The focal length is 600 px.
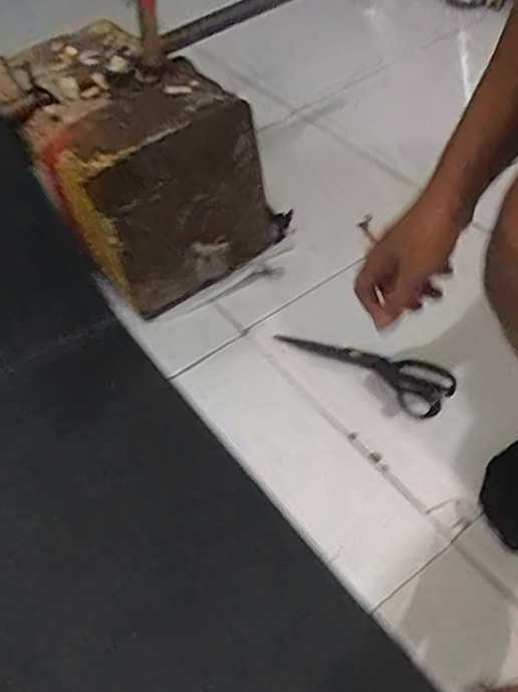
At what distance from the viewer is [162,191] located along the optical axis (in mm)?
772

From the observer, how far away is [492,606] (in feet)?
1.83

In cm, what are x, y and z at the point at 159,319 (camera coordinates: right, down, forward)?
(-13.5, -3.3, 85.7)

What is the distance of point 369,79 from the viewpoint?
1208mm

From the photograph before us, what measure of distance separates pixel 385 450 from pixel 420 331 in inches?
6.98

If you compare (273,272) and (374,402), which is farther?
(273,272)

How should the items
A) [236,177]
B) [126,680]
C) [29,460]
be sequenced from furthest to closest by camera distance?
[236,177]
[29,460]
[126,680]

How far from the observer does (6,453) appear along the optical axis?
764mm

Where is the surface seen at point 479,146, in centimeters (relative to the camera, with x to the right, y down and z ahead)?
(17.2, -15.4, 47.1)

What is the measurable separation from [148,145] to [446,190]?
370 millimetres

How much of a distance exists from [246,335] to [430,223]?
1.257 feet

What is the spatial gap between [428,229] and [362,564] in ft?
1.12

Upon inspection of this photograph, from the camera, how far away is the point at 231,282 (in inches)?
35.24

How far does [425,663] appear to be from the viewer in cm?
53.4

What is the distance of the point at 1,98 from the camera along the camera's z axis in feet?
2.62

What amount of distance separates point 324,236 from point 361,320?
7.72 inches

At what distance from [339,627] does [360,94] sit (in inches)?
37.71

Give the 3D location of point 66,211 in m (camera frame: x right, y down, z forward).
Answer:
(-0.213, -0.148, 0.723)

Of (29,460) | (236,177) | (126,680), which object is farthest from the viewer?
(236,177)

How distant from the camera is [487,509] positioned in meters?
0.62

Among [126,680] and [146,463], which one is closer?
[126,680]

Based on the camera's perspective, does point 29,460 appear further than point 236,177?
No

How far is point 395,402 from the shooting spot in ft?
2.38
